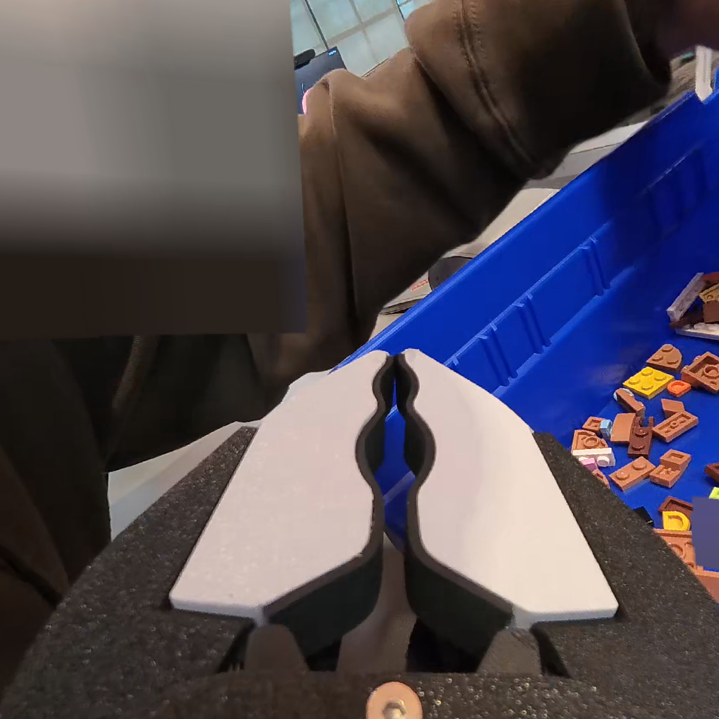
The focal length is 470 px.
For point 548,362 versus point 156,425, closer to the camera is point 548,362.
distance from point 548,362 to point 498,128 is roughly 10.3 centimetres
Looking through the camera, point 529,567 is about 6.6 centimetres away.
